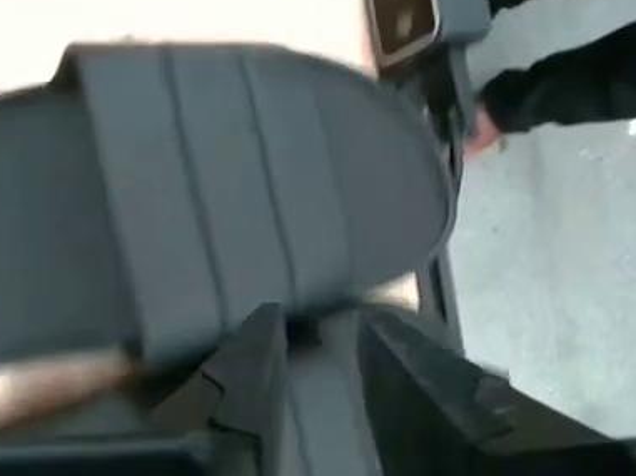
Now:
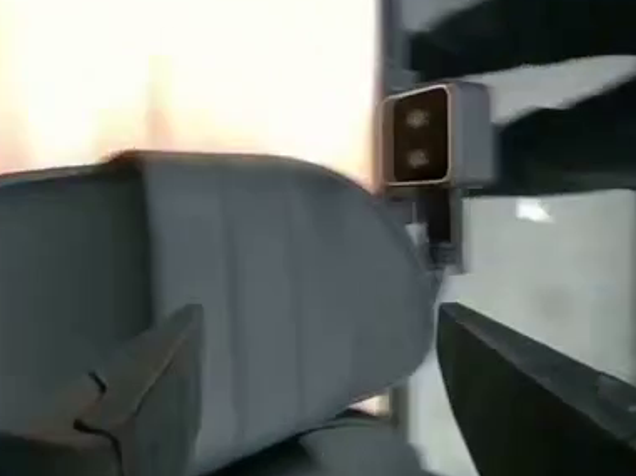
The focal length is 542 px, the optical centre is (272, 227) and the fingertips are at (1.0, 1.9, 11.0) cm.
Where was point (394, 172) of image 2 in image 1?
[381, 44]
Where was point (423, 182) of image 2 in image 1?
[415, 48]
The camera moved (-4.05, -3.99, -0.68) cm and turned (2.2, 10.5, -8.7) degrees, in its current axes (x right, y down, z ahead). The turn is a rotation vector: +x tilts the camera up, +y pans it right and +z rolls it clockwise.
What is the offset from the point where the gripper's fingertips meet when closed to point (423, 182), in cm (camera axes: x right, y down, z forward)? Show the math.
Same point in image 1: (415, 48)
Lens distortion: small
With the camera's turn undone = (415, 48) rotated by (-2.2, -10.5, 8.7) degrees = (334, 92)
Disparity in y = 92 - 182 = -90 px
Pixels from centre = 92 - 227 = -135 px
Depth = (focal length * move down - pixels from centre * move ahead) / disparity = (542 * (-3.99) - (-135) * (-0.68)) / (-90) = (-2162.58 - 91.8) / (-90) = -2254.38 / (-90) = 25.0 cm
Right of the camera = (x - centre x) * depth / focal length = (423 - 272) * 25.0 / 542 = 7.0 cm
Down from the camera = (y - centre y) * depth / focal length = (182 - 227) * 25.0 / 542 = -2.1 cm
Offset = (right, down, depth) - fingertips = (7.0, -2.1, 25.0) - (1.0, 1.9, 11.0) = (6.0, -4.0, 14.0) cm
Between the fingers? no
